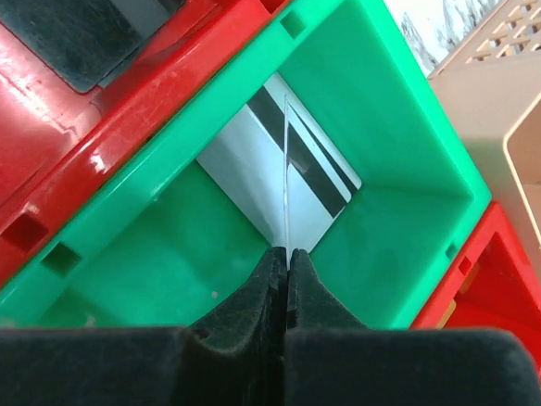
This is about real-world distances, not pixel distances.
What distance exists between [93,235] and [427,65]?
231mm

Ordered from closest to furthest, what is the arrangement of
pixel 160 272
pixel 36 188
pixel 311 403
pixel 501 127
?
pixel 311 403, pixel 36 188, pixel 501 127, pixel 160 272

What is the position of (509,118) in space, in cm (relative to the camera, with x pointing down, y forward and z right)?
(-3.7, 16.4, 10.3)

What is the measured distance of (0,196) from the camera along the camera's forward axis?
15.7 centimetres

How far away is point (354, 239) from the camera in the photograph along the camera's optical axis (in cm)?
20.5

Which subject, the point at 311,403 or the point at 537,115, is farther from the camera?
the point at 537,115

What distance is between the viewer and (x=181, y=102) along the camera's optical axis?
0.107 meters

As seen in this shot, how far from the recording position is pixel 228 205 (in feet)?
0.647

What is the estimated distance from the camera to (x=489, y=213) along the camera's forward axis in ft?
0.563

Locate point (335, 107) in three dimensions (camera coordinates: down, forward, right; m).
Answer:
(-0.045, 0.188, 0.031)

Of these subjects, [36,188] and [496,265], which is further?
[496,265]

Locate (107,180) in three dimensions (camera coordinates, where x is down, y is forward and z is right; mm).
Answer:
(-6, 102, -40)

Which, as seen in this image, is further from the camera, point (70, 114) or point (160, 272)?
point (160, 272)

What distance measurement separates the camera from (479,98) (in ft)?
0.625

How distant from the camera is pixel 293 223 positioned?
21.2cm

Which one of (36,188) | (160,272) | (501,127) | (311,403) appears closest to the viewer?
(311,403)

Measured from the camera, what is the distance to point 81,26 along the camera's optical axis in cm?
16.0

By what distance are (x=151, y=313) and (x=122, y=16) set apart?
127 millimetres

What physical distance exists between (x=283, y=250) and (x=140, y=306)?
82 mm

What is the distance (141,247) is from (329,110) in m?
0.107

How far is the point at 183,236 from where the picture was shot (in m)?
0.190

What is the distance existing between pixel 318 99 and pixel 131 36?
0.279ft

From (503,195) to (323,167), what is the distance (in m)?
0.089
